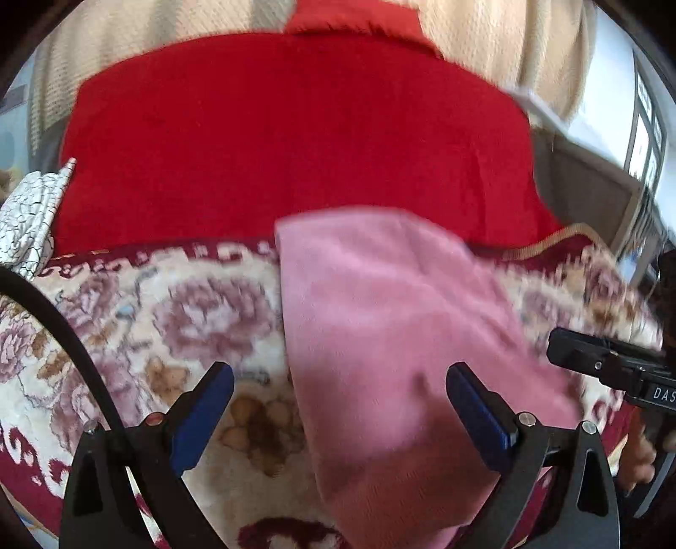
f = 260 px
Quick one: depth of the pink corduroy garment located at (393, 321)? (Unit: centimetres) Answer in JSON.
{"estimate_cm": 16.9}
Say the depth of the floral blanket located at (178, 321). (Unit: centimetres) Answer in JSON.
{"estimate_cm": 23.5}
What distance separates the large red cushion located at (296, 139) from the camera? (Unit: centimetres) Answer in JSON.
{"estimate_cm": 42.0}
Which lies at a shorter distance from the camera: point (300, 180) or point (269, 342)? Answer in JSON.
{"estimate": "point (269, 342)"}
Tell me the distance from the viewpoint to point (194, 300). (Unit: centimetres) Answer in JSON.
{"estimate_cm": 26.5}
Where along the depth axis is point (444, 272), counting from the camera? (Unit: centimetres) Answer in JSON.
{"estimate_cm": 20.2}
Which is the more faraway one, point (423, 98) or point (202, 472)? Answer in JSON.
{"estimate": "point (423, 98)"}
